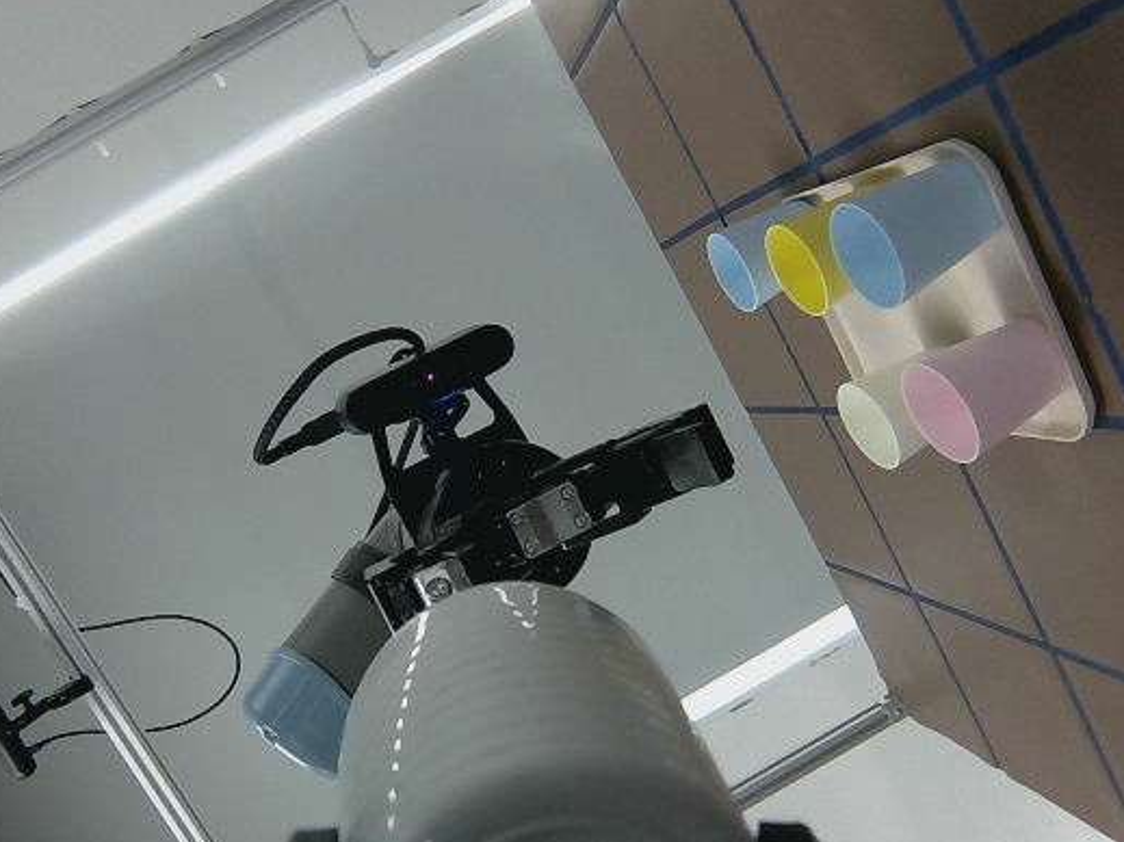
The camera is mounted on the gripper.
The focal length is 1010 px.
The true width of the pink cup is 0.067 meters.
